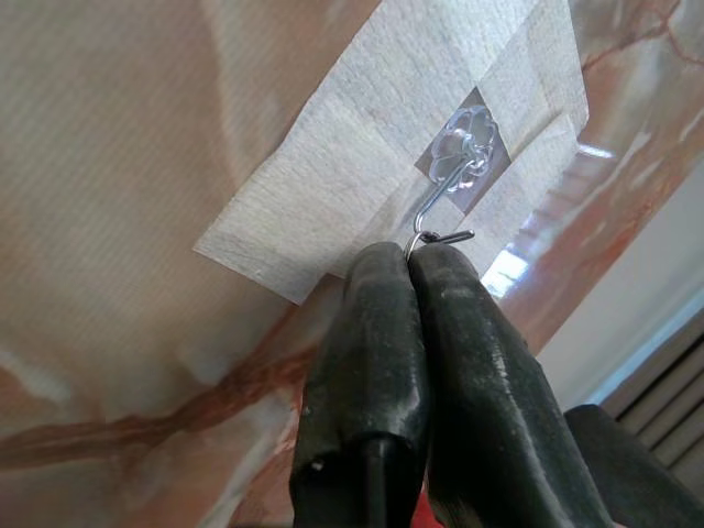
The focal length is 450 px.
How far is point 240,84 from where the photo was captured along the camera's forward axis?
0.239 feet

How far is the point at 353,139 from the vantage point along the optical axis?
0.091m

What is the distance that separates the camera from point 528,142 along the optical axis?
0.129 meters

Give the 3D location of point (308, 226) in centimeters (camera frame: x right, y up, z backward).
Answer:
(-0.9, 0.7, -9.5)

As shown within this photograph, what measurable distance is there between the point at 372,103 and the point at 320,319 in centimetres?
5.4

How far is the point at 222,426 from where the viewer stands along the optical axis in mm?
112

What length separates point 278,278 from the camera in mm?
98

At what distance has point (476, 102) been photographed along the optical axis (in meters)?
0.106

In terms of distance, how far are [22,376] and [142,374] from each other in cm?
2.0

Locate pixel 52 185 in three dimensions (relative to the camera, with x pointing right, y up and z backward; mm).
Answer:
(-43, 11, -64)

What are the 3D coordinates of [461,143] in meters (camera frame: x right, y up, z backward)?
(0.028, 0.029, -0.111)

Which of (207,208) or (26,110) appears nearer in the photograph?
(26,110)

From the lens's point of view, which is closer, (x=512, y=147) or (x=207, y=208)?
(x=207, y=208)

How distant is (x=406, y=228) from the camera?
0.375ft

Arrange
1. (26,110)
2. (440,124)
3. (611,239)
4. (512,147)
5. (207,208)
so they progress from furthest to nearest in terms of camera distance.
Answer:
(611,239) → (512,147) → (440,124) → (207,208) → (26,110)

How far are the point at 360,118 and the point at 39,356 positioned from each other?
0.072 meters

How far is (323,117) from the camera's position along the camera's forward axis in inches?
3.33

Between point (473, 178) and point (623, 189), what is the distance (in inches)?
4.79

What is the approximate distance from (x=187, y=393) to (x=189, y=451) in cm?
2.0

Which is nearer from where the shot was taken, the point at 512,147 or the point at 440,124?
the point at 440,124

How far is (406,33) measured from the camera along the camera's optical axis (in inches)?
3.36

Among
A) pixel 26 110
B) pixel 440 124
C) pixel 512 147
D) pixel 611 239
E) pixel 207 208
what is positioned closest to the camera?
pixel 26 110

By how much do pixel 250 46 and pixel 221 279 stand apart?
0.044m
